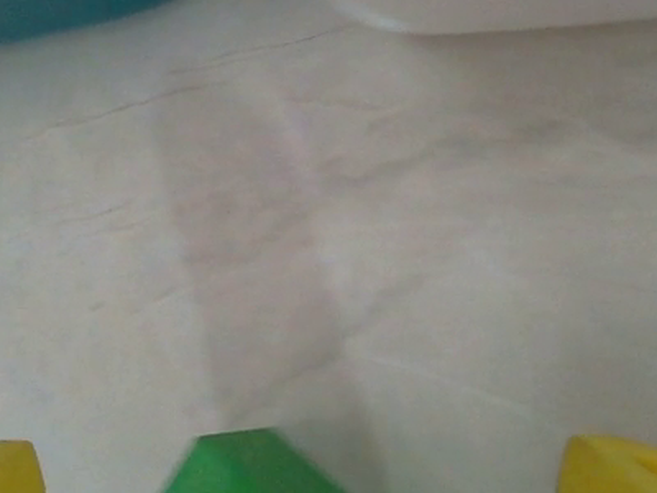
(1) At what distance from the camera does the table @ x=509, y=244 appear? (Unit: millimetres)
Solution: 138 millimetres
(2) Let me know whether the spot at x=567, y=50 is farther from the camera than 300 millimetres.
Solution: no
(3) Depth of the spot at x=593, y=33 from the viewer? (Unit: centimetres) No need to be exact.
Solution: 14 centimetres
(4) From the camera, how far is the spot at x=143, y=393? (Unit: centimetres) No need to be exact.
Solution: 16 centimetres
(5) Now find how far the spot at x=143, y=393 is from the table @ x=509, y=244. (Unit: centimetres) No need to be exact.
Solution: 10 centimetres
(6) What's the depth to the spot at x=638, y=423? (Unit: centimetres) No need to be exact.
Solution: 12 centimetres
